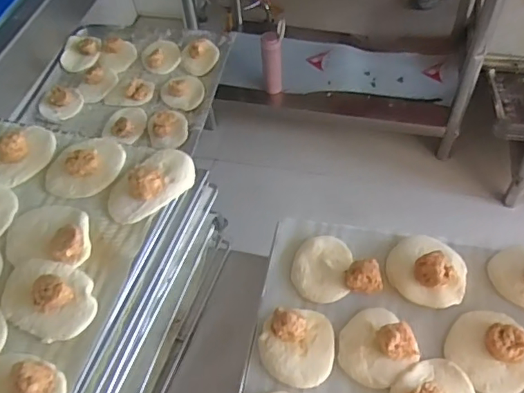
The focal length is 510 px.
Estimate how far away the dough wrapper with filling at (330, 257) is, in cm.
63.0
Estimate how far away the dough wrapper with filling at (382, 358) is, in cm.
56.3
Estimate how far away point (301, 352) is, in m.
0.55
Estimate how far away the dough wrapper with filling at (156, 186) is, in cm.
63.2
